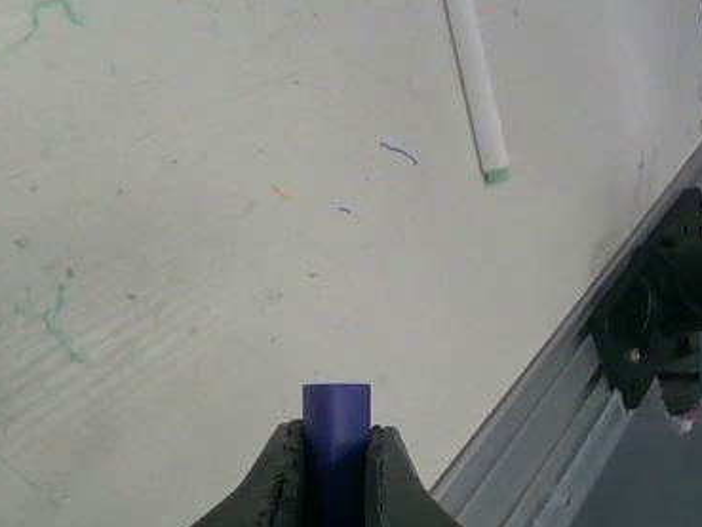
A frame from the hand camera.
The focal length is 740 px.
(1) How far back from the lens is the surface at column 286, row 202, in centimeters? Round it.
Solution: roughly 28 centimeters
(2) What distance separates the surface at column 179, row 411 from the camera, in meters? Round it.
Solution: roughly 0.24 meters
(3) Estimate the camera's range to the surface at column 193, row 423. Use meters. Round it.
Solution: roughly 0.24 meters
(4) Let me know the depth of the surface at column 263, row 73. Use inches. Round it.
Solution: roughly 11 inches
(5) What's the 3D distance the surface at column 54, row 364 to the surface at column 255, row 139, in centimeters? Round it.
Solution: roughly 11 centimeters
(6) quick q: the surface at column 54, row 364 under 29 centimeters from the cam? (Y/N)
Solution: Y
